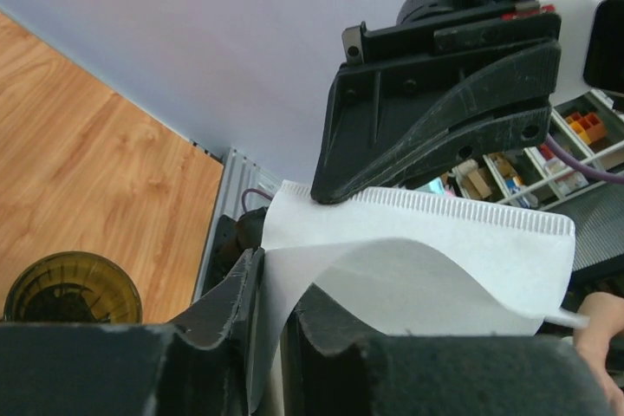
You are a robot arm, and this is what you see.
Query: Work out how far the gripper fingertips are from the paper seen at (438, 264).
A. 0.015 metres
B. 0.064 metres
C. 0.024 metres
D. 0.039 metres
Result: B. 0.064 metres
